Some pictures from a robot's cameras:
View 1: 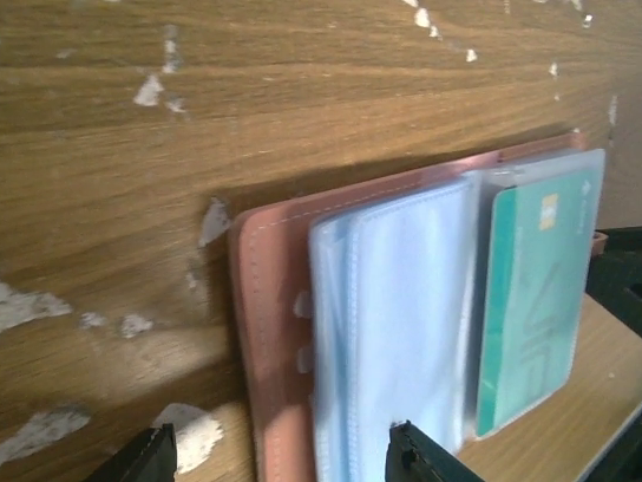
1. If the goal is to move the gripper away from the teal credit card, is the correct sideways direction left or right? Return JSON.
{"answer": "left"}
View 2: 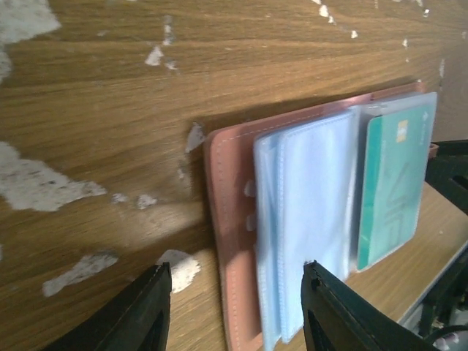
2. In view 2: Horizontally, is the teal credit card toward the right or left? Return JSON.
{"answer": "right"}
